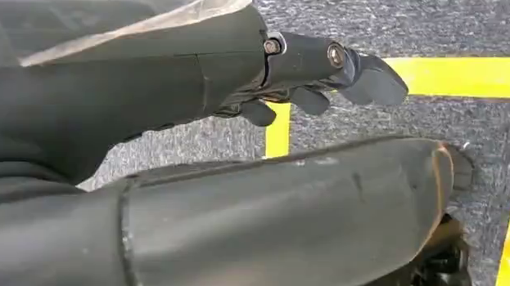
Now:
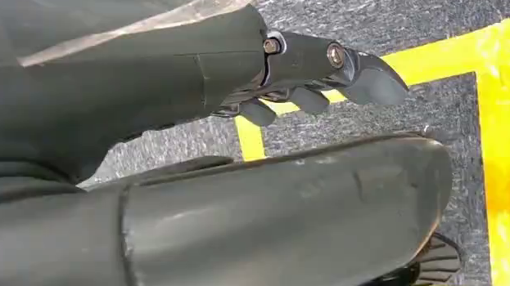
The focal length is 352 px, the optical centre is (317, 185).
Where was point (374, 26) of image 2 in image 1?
[441, 23]
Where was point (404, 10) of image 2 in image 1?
[479, 13]
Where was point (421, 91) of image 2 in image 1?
[472, 106]
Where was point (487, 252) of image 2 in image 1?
[493, 282]
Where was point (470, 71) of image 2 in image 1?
out of view
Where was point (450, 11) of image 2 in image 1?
out of view
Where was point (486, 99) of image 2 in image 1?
out of view
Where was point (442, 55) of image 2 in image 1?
[506, 73]
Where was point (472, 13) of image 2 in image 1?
out of view
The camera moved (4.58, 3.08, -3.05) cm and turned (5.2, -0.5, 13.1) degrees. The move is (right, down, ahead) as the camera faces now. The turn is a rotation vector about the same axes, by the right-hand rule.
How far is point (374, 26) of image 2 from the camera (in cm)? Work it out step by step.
In image 1: (441, 23)
Lens distortion: small
Corrected for the turn = (441, 23) rotated by (-5.2, 0.5, -13.1) degrees = (404, 37)
Disparity in x = 404 - 374 = 30 px
Pixels from centre = 404 - 317 = 87 px
Depth = (focal length · move right - pixels from centre · move ahead) / disparity = (352 · 4.58 - 87 · (-3.05)) / 30 = (1612.16 - (-265.35)) / 30 = 1877.51 / 30 = 62.6 cm
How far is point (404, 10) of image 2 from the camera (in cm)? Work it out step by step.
In image 1: (479, 13)
Lens distortion: small
Corrected for the turn = (479, 13) rotated by (-5.2, 0.5, -13.1) degrees = (438, 20)
Disparity in x = 438 - 404 = 34 px
Pixels from centre = 438 - 317 = 121 px
Depth = (focal length · move right - pixels from centre · move ahead) / disparity = (352 · 4.58 - 121 · (-3.05)) / 34 = (1612.16 - (-369.05)) / 34 = 1981.21 / 34 = 58.3 cm
